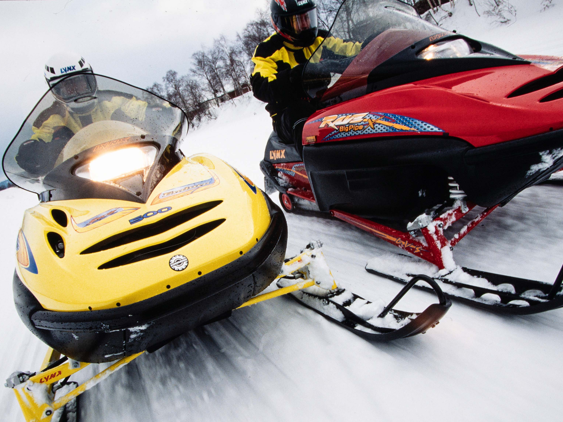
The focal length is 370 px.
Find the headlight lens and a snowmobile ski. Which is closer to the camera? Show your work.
Headlight lens: at (118, 163), depth ~ 140.9 cm
Snowmobile ski: at (507, 284), depth ~ 115.8 cm
Comparison: 115.8 < 140.9
Closer: snowmobile ski
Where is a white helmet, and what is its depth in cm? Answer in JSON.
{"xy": [71, 80], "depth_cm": 153.7}
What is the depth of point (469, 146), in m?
1.089
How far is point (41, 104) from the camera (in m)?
1.496
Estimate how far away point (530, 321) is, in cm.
109.5
